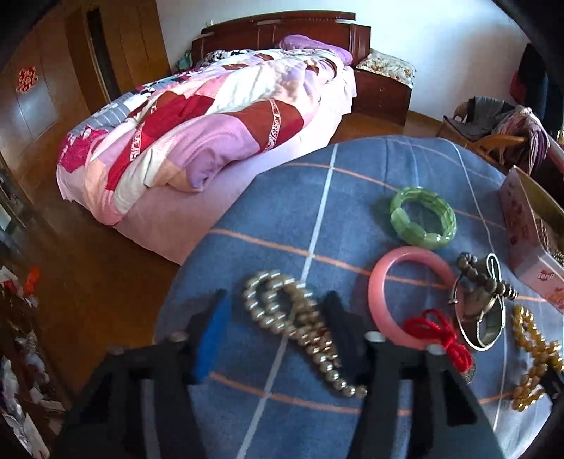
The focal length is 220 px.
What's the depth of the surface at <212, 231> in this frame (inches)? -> ~6.1in
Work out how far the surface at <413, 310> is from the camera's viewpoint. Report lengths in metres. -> ~0.114m
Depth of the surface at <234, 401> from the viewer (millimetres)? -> ~87mm
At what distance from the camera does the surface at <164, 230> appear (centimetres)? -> ~53.4cm
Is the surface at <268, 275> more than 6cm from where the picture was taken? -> Yep
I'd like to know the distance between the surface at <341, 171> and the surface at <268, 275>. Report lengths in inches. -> ~4.6in
